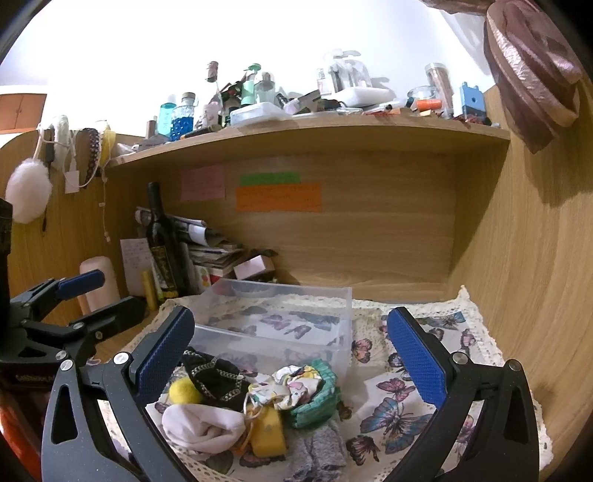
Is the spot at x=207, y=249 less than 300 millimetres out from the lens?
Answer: no
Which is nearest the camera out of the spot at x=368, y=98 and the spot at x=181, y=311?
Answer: the spot at x=181, y=311
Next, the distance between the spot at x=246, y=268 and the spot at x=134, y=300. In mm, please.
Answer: 383 millimetres
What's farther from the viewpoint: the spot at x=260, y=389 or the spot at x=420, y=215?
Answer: the spot at x=420, y=215
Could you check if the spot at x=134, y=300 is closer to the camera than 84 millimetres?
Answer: no
